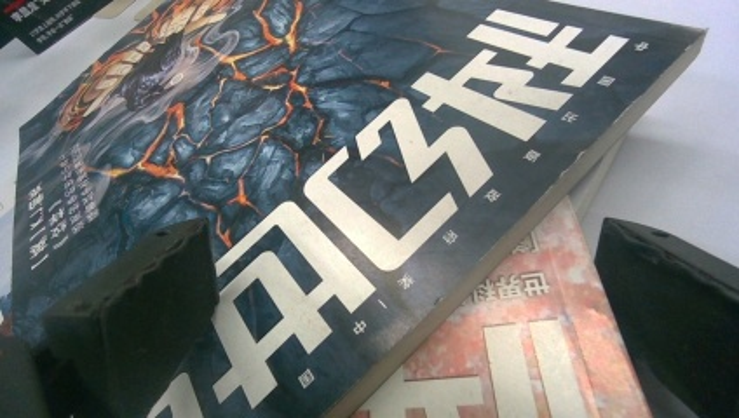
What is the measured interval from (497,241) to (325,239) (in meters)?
0.040

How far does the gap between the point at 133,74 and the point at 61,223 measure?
9.0 cm

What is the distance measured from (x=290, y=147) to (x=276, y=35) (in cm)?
7.0

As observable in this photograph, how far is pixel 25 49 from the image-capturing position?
417 millimetres

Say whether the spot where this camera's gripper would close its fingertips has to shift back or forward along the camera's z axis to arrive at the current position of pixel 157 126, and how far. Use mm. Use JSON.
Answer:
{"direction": "forward", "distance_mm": 39}

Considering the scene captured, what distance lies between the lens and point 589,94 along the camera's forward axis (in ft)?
0.288

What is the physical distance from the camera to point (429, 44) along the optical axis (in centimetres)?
11.9

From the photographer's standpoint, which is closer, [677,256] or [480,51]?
[677,256]

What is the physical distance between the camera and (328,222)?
95 mm

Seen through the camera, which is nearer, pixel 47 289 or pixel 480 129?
pixel 480 129

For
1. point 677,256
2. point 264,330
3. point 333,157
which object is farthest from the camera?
point 333,157

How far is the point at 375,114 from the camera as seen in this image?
0.110 meters

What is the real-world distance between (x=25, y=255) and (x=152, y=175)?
54mm

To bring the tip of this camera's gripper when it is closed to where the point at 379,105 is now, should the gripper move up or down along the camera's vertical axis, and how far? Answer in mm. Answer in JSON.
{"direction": "up", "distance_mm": 37}

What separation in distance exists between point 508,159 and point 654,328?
0.043 metres

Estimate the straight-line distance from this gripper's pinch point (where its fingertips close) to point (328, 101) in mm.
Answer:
47

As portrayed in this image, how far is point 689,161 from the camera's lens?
0.105 meters

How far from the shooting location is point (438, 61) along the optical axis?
0.371 feet

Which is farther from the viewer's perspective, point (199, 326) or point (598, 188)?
point (598, 188)

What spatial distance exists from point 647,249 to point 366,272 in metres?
0.054

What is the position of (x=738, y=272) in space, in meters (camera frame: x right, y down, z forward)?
(0.060, 0.010, 0.061)

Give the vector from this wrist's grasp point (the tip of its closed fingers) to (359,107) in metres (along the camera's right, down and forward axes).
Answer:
(-0.011, -0.037, 0.002)

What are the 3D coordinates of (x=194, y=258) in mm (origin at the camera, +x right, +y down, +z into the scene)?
(-33, 10, 72)

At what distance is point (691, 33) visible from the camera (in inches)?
3.42

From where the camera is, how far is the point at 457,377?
73mm

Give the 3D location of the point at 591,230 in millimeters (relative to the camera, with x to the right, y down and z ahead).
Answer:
(61, 6, 103)

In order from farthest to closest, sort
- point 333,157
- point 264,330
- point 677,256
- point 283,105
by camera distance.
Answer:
point 283,105 > point 333,157 > point 264,330 > point 677,256
